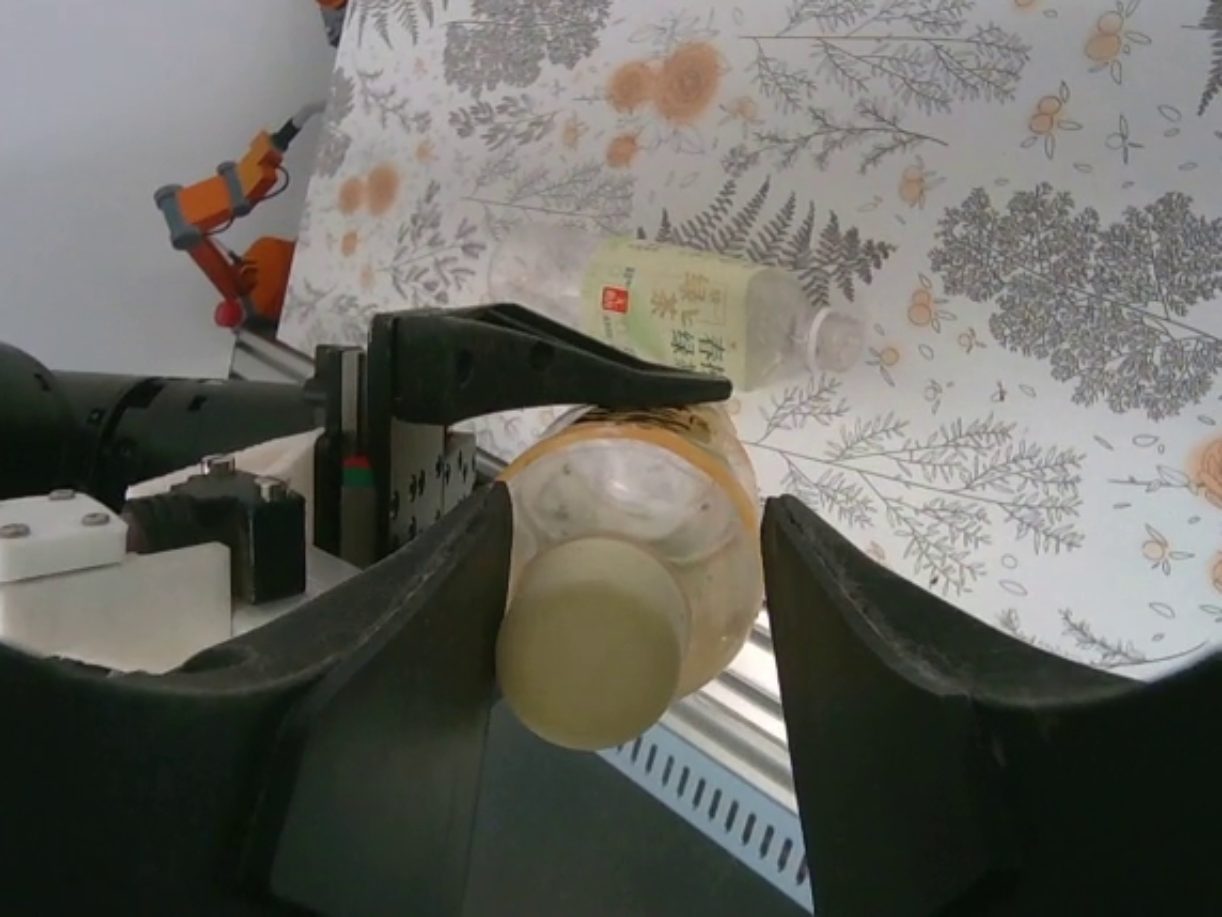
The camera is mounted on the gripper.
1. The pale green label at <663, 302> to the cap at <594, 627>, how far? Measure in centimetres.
Roughly 29.6 cm
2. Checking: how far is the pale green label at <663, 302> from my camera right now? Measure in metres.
Roughly 0.413 m
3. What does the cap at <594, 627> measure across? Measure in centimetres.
Roughly 2.8 cm
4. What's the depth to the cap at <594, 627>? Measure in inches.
Roughly 5.1 in
